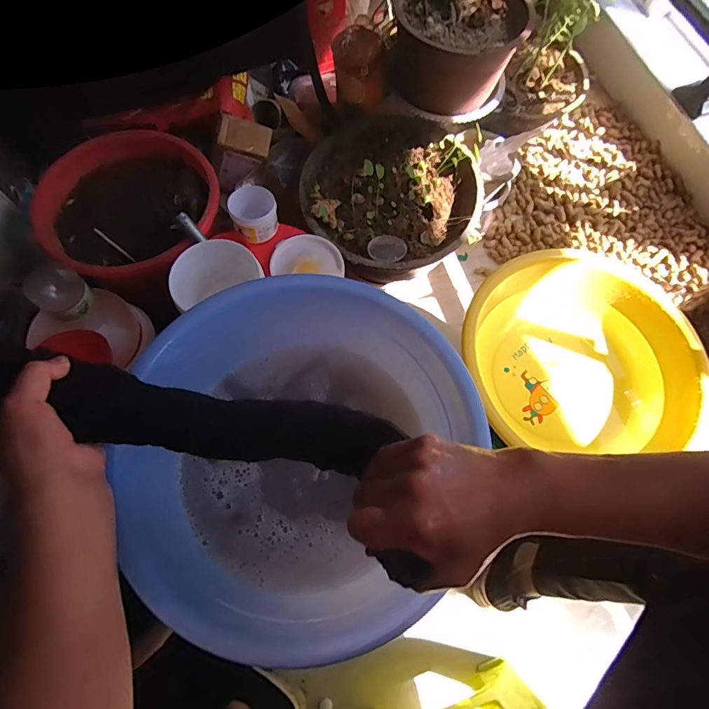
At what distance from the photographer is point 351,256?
2.542 feet

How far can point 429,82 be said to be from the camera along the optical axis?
2.437 feet

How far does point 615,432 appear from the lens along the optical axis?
2.034ft

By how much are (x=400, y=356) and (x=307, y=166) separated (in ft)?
1.58

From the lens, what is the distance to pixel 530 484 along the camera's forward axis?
0.27 m

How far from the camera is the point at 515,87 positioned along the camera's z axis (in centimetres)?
110.2

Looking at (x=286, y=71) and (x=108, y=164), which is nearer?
(x=108, y=164)

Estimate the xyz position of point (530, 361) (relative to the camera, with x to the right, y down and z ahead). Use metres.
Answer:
(0.277, 0.012, 0.673)

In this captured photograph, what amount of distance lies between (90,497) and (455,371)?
0.38 m

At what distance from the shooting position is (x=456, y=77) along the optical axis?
71.6 centimetres

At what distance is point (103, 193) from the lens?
758mm

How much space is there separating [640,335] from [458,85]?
20.01 inches

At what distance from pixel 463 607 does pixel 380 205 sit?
0.76m

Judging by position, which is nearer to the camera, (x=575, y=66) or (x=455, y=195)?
(x=455, y=195)

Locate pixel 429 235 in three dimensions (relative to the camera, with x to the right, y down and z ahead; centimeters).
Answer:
(14.3, -22.8, 81.9)

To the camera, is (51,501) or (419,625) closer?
(51,501)

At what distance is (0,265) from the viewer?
0.84 m

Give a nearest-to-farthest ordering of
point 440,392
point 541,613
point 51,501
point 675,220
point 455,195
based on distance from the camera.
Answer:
point 51,501 < point 440,392 < point 541,613 < point 455,195 < point 675,220

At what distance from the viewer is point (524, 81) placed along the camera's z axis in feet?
3.65

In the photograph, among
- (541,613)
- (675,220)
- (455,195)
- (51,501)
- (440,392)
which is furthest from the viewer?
(675,220)

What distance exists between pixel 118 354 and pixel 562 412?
0.71m

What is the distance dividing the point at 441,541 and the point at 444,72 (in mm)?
749

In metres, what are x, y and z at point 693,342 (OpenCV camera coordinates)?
(0.483, -0.017, 0.608)
